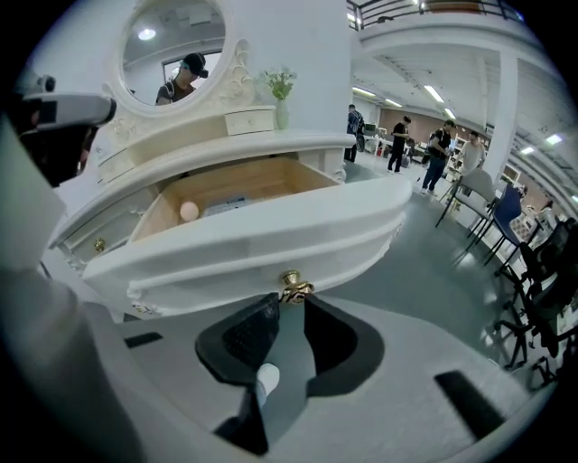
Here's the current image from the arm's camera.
**Question:** What's the range from the camera to the small pale ball at pixel [189, 212] (cm)?
**Answer:** 25.6cm.

**Question:** Could you tell me how far apart the spot at [378, 136] and the small pale ball at pixel [189, 212] really are (cm)?
**Answer:** 696.7cm.

**Question:** The spot at [378, 136] — depth (cm)?
**Answer:** 450.8cm.

**Question:** Could you tell me how far apart the spot at [219, 160] and the spot at [229, 177] really are (cm)?
**Answer:** 10.4cm.

**Question:** I want to know how far the spot at [219, 160] is from the camera. (Unit: cm)
**Answer:** 21.1cm.

